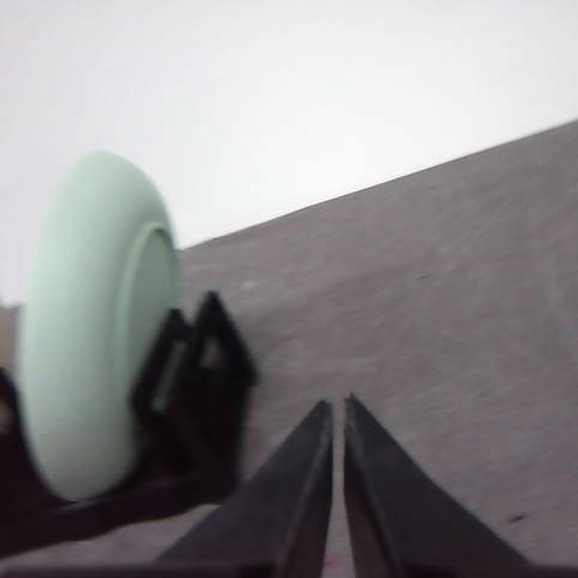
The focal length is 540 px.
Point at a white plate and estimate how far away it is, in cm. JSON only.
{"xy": [102, 292], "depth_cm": 25.3}
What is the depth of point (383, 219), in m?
0.601
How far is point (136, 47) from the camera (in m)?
0.636
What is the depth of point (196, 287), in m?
0.608
